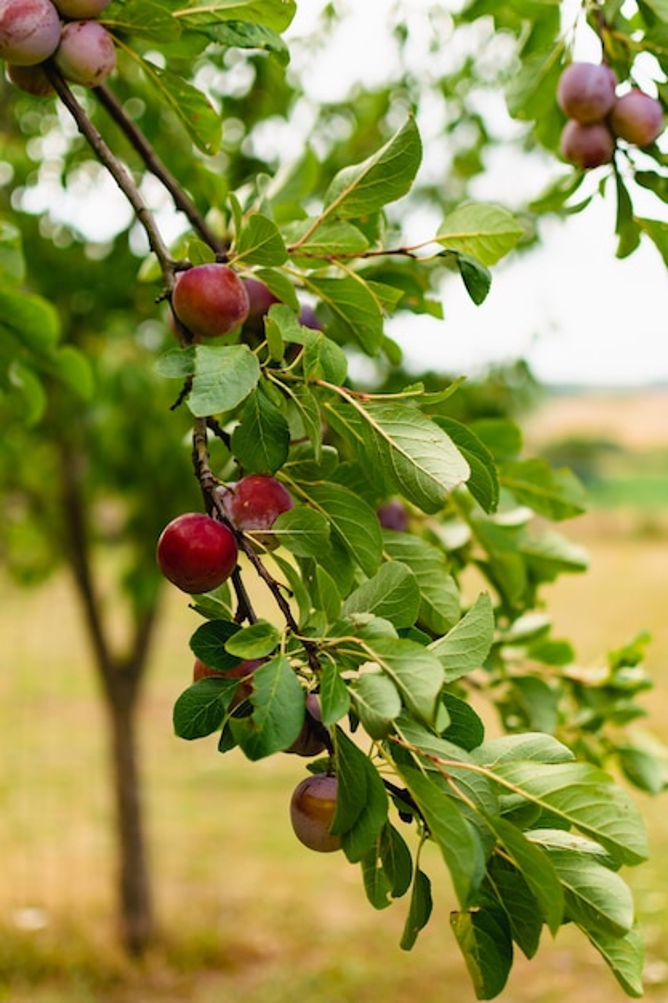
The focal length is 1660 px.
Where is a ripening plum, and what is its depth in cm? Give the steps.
Position in the image: (196, 553)
Edges: (159, 539), (234, 567)
Span in pixels = sqrt((234 - 159)^2 + (567 - 539)^2) = 80 px
Physical span ≈ 4.3 cm
Distance from the camera = focal length * physical span / span in pixels = 1660 * 4.3 / 80 = 89.2 cm
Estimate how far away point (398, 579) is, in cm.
88.3
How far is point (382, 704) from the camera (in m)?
0.821
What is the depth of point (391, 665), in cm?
82.9
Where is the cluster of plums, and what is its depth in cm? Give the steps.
Position in the image: (603, 114)
Edges: (558, 90), (652, 141)
Span in pixels = sqrt((652 - 558)^2 + (141 - 90)^2) = 107 px
Physical span ≈ 7.5 cm
Distance from the camera = focal length * physical span / span in pixels = 1660 * 7.5 / 107 = 116.4 cm
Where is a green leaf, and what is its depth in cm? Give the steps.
Position in the image: (582, 803)
Edges: (497, 763), (646, 841)
Span in pixels = sqrt((646 - 497)^2 + (841 - 763)^2) = 168 px
Physical span ≈ 8.9 cm
Distance from the camera = focal length * physical span / span in pixels = 1660 * 8.9 / 168 = 87.9 cm
